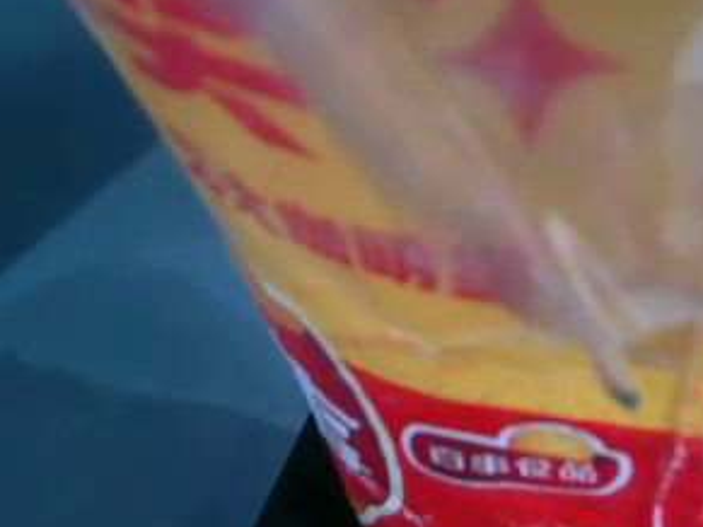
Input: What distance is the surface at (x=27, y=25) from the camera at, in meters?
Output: 0.334m
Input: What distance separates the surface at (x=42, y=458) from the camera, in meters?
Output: 0.230m
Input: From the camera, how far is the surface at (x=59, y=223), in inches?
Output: 11.0in
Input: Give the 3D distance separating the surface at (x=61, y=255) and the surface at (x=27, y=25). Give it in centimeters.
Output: 11.4cm
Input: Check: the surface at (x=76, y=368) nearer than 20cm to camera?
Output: no
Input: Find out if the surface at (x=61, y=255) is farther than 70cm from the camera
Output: no
